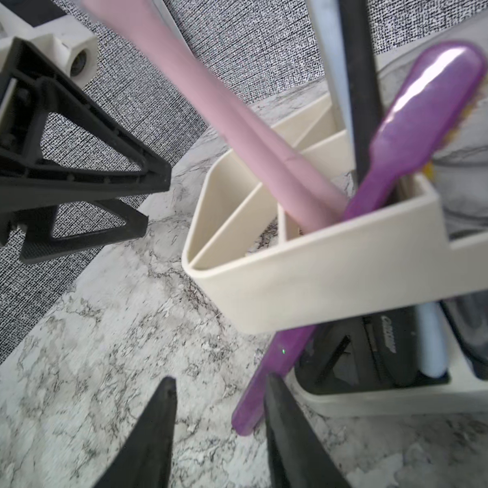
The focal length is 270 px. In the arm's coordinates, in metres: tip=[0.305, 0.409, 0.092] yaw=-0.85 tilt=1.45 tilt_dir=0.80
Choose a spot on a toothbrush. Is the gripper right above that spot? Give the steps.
Toothbrush: at (445, 77)
Where the gripper would land: (310, 467)
Offset right in the picture ≈ 0.084 m
Offset up in the picture ≈ 0.011 m
Picture right, in the arm's axes = (cos(yaw), sin(yaw)) = (cos(-0.85), sin(-0.85)) = (0.660, -0.751)
Picture up, in the arm's axes = (-sin(yaw), cos(yaw)) = (0.751, 0.660)
Move = offset right × picture right + offset up × picture up = 0.084 × (0.660, -0.751) + 0.011 × (0.751, 0.660) = (0.064, -0.056) m
New position = tip + move = (0.305, 0.409) + (0.064, -0.056) = (0.369, 0.353) m
Length of the move = √(0.064² + (-0.056)²) = 0.085 m
Lined up (within 0.02 m)? 0.085 ≥ 0.02, so no
